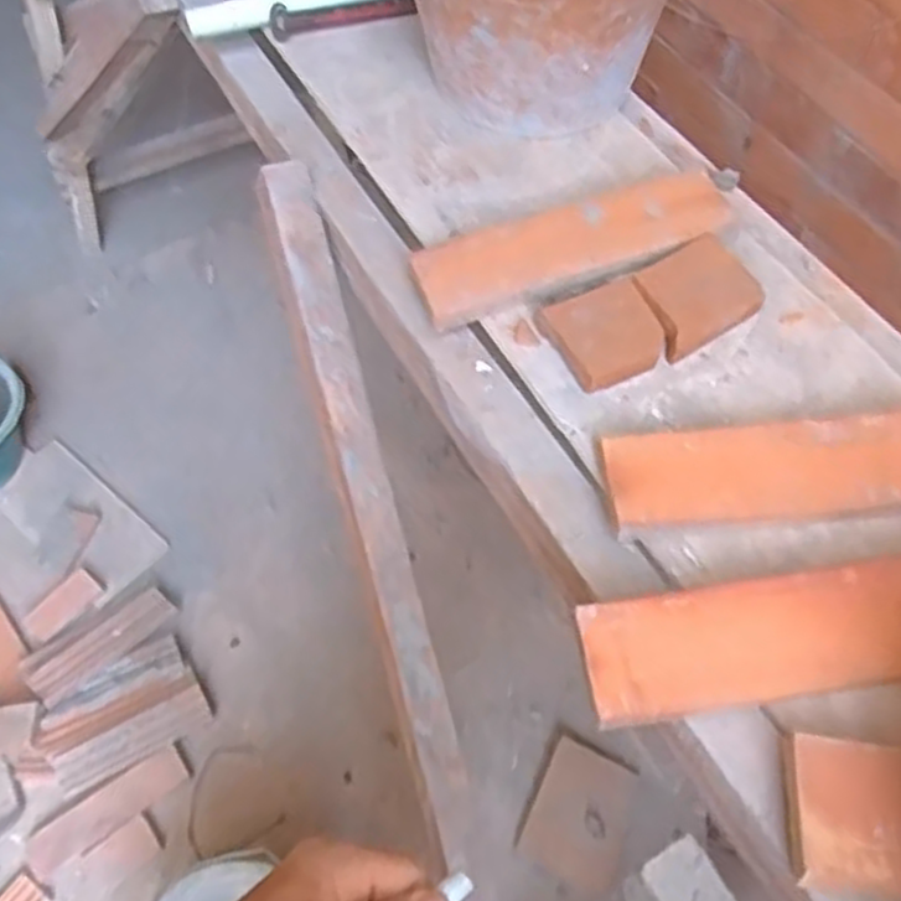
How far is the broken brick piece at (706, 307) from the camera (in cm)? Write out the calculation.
Edges: (665, 341), (761, 288)
Physical size ~ 7.2 cm
Size in pixels = sqrt((761 - 665)**2 + (341 - 288)**2) = 110 px
Focal length ~ 920 px
Distance from the camera = focal length * physical size / size in pixels = 920 * 7.2 / 110 = 60.2 cm
